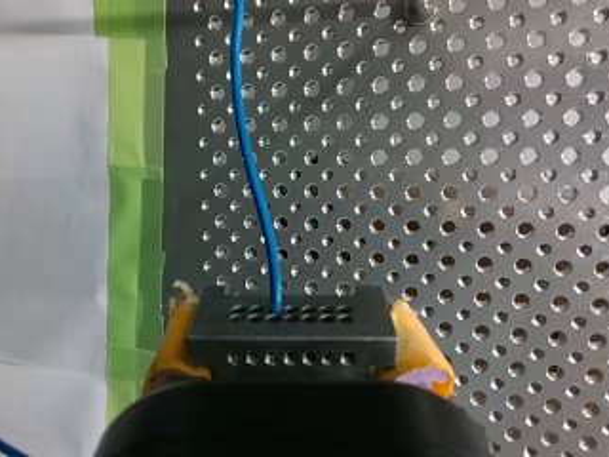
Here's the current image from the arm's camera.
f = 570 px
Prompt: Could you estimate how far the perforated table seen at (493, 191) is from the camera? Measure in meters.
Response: Approx. 0.325 meters

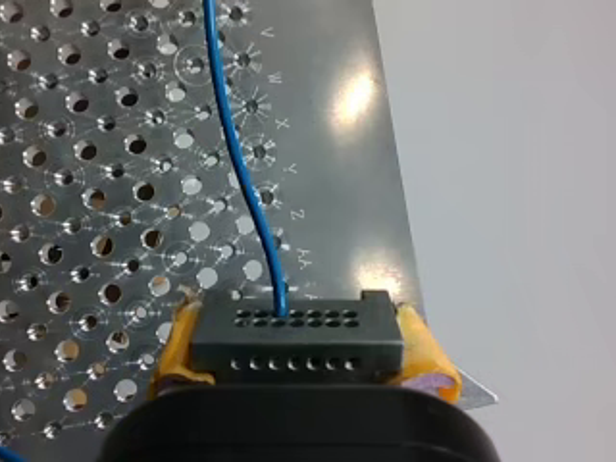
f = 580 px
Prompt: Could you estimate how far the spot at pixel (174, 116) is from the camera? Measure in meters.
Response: Approx. 0.244 meters

